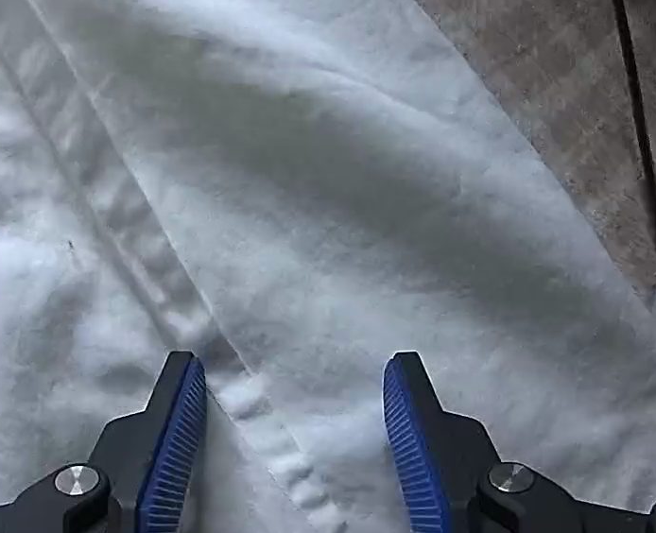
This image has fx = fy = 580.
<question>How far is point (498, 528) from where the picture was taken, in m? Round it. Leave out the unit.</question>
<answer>0.07</answer>
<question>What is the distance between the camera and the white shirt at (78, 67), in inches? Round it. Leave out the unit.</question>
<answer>5</answer>
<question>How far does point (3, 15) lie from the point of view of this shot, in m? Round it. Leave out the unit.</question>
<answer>0.12</answer>
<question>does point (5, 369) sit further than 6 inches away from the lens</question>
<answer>nope</answer>
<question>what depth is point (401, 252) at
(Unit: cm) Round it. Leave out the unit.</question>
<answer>14</answer>
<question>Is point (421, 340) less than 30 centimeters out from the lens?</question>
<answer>yep</answer>
